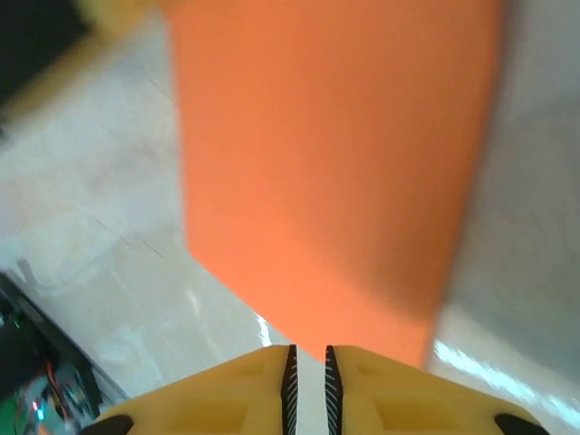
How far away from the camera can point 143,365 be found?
0.891 feet

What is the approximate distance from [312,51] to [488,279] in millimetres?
59

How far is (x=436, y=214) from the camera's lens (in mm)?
90

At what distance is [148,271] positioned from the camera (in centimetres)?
20.6

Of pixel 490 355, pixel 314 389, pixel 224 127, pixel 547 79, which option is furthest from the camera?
pixel 314 389

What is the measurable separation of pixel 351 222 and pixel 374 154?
0.019 metres

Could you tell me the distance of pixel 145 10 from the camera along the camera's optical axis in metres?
0.091

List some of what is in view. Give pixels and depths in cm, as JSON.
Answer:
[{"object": "paper", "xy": [332, 129], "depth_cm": 9.9}]

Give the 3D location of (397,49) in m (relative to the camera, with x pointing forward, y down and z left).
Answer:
(0.081, -0.031, -0.020)

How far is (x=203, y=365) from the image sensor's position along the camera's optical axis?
206mm

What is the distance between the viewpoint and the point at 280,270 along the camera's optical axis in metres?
0.135

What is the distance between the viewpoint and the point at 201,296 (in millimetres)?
179

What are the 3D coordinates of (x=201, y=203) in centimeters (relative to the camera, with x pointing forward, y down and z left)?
(15.1, -0.5, 2.9)

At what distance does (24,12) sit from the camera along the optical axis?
77mm

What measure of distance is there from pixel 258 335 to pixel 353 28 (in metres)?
0.111

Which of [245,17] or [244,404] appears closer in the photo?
[244,404]

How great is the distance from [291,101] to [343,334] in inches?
2.59

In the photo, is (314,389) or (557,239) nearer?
(557,239)
